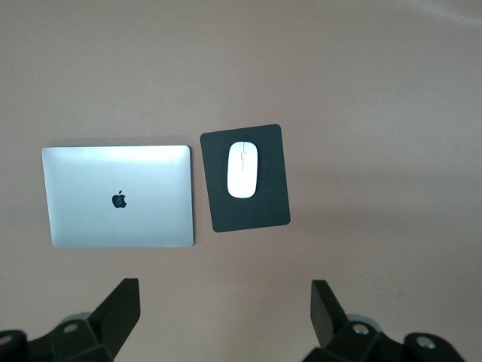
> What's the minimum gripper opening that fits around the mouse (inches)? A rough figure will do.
2 in
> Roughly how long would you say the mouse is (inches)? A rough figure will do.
4 in
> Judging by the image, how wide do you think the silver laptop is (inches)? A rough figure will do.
8 in
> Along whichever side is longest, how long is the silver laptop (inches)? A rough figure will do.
12 in
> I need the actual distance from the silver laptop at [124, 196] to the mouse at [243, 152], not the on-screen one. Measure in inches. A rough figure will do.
10 in
